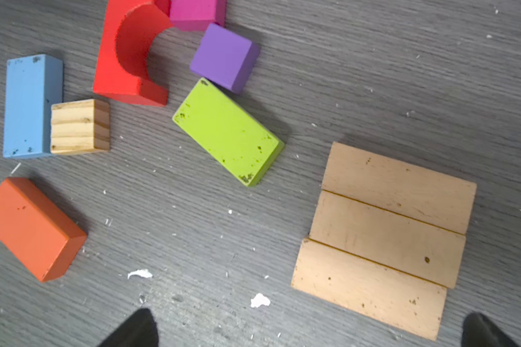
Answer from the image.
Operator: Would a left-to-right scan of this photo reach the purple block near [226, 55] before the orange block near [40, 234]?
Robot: No
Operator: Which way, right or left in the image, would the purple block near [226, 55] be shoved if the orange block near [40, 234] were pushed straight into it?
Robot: Right
